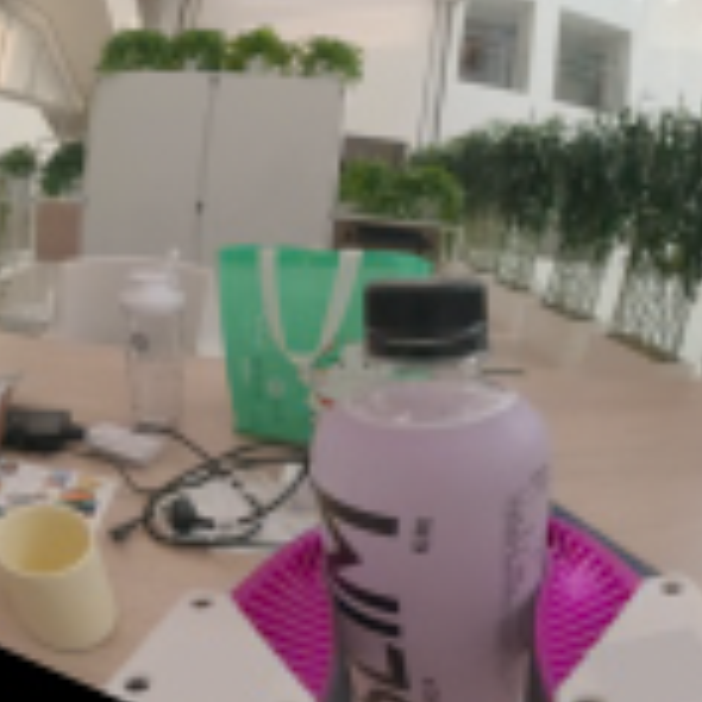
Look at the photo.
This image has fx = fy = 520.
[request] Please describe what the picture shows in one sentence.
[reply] The picture shows a table holding bottles, a green bag with pale handles, a pale yellow cup and black cables, with a white partition and green plants in the background.
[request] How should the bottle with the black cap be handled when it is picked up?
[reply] It should be gripped gently but firmly around its body and kept upright.
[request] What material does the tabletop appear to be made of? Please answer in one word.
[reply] Wood
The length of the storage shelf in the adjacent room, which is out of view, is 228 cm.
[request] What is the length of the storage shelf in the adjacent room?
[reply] The storage shelf in the adjacent room is 228 cm long.
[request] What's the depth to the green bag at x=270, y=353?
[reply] approximately 68.0 cm
